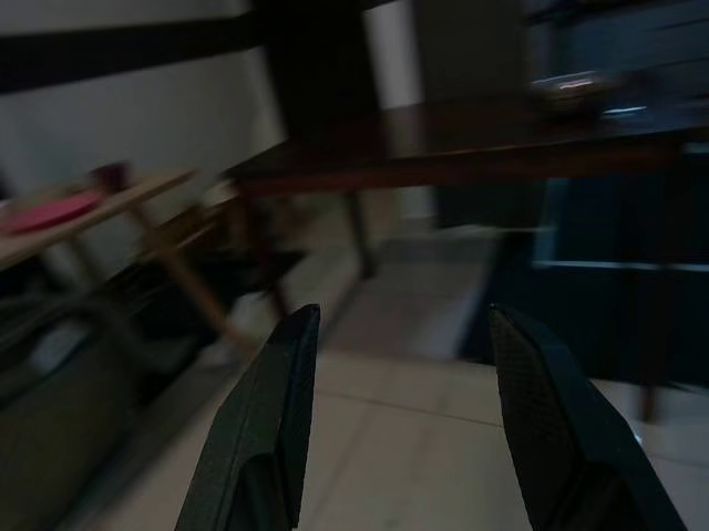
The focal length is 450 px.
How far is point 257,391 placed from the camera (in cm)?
7.7

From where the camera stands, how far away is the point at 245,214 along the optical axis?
1112mm

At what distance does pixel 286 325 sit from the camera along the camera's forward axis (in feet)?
0.321

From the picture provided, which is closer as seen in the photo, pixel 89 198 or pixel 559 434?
pixel 559 434

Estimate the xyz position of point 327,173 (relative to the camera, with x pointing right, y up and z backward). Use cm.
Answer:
(-6.1, 18.6, -97.7)

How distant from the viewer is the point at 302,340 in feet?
0.300

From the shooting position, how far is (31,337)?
970mm

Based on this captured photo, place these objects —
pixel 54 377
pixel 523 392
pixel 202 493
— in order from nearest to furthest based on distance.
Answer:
pixel 202 493, pixel 523 392, pixel 54 377

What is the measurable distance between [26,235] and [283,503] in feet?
3.285

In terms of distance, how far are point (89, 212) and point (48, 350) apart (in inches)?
12.26

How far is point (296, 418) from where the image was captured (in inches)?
3.14

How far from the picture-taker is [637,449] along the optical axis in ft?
0.223

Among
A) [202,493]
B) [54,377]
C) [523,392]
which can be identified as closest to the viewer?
[202,493]

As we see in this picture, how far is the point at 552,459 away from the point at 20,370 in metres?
1.117

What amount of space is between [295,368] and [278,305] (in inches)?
45.42

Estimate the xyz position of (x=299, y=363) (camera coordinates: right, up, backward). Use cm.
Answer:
(-1.1, -2.0, -8.5)

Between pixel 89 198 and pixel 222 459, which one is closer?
pixel 222 459

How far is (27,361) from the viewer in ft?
3.018

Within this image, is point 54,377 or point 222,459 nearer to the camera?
point 222,459

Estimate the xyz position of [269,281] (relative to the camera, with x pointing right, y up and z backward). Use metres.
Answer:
(-0.223, -0.061, -1.172)

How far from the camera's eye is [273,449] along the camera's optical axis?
69 mm

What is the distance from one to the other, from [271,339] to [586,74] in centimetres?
103.1
